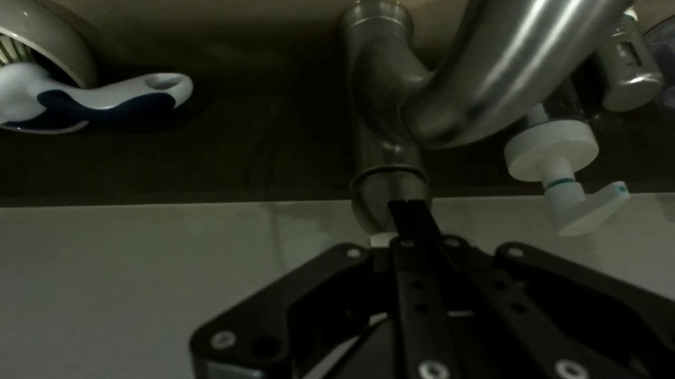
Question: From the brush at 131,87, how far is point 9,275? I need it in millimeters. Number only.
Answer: 188

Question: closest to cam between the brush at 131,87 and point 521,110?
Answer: point 521,110

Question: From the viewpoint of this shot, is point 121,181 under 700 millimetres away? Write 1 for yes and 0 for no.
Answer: 1

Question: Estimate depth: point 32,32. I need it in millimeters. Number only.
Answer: 260

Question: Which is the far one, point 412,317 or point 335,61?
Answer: point 335,61

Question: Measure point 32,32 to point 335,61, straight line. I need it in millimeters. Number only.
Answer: 214

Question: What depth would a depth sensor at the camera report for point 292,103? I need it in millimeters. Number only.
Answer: 360

